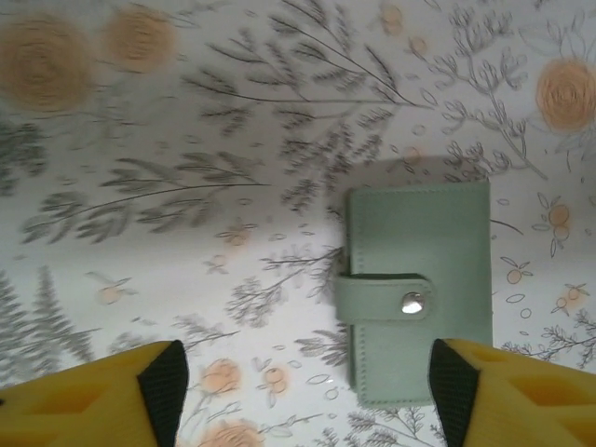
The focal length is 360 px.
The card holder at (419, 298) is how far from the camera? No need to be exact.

Its depth is about 0.16 m.

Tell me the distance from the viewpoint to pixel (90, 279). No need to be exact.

Approximately 0.16 m.

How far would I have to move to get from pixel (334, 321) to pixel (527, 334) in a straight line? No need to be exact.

Around 0.11 m, point to point.

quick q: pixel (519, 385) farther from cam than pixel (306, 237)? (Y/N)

N

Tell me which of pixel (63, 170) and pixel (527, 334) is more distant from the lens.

The farther one is pixel (527, 334).

